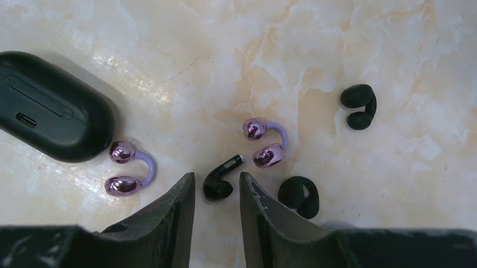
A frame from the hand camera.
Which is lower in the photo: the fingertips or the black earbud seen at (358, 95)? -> the fingertips
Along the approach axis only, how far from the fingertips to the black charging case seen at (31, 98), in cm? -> 1.3
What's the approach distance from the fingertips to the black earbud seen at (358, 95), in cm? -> 3.6
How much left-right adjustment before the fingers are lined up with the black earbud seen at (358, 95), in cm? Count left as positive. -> -8.1
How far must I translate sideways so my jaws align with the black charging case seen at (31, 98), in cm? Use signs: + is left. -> 8.6
